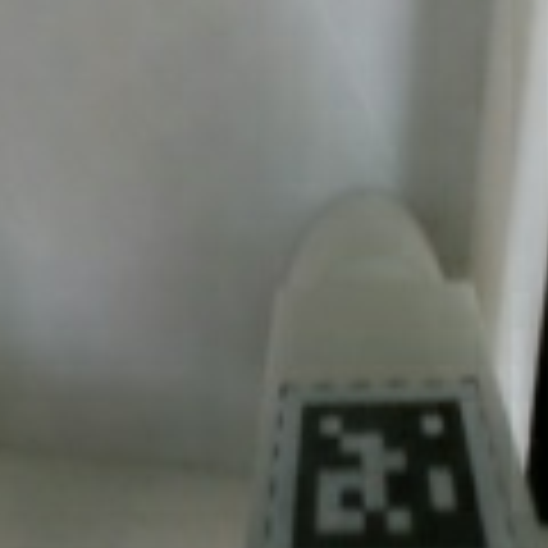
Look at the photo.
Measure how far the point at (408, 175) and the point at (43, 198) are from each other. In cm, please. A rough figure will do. 7 cm.
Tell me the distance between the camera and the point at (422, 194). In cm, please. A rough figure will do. 14 cm.
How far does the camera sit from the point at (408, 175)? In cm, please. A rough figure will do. 14 cm.
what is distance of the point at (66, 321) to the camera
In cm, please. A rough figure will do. 15 cm.
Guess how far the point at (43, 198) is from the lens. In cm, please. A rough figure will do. 14 cm.
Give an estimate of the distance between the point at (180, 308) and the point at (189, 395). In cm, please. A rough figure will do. 1 cm.
